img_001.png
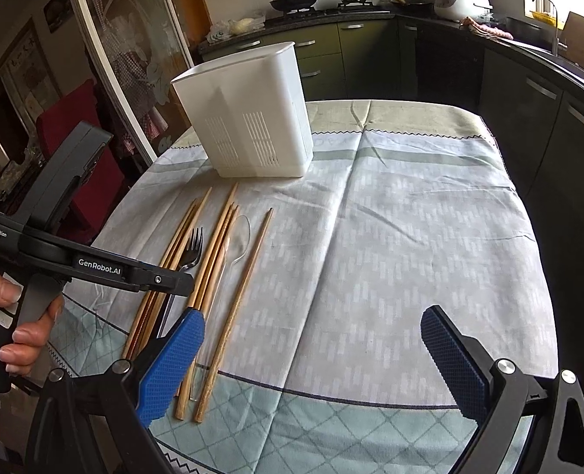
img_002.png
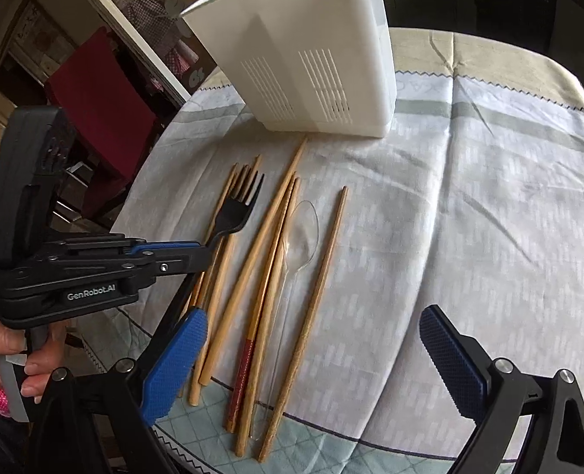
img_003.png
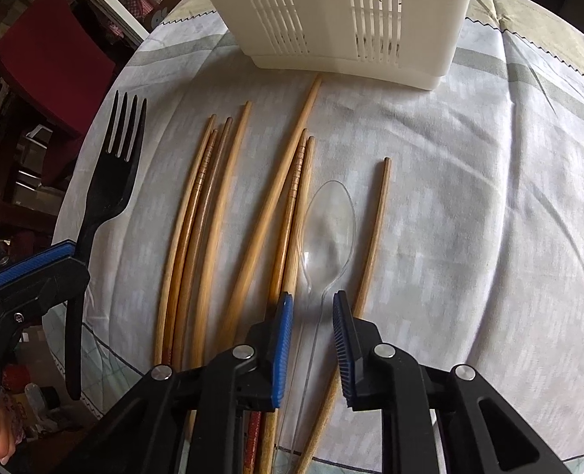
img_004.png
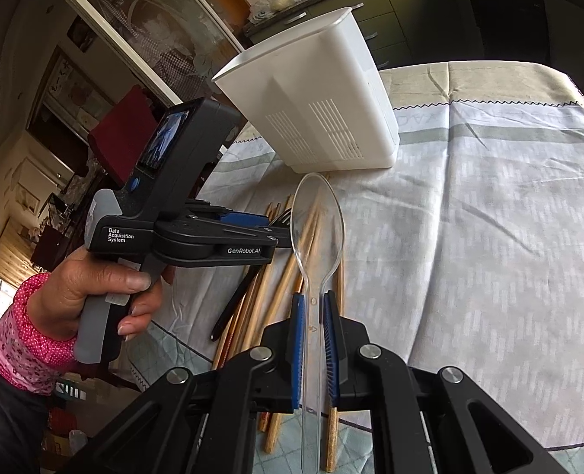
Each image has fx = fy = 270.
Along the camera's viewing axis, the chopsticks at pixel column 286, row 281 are 248mm out.
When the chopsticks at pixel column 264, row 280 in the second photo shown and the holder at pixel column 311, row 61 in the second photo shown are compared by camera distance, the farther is the chopsticks.
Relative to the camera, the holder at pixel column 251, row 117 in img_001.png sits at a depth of 267mm.
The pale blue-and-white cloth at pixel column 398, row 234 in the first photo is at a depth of 238mm.
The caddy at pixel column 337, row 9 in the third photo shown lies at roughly 93mm from the camera.
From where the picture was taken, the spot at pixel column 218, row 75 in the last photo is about 223mm away.
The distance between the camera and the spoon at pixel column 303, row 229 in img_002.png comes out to 210mm.
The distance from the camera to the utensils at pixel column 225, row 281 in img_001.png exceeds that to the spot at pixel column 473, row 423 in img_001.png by 131mm.
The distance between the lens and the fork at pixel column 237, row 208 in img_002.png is 214mm.
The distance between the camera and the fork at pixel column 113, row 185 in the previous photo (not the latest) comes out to 91mm.
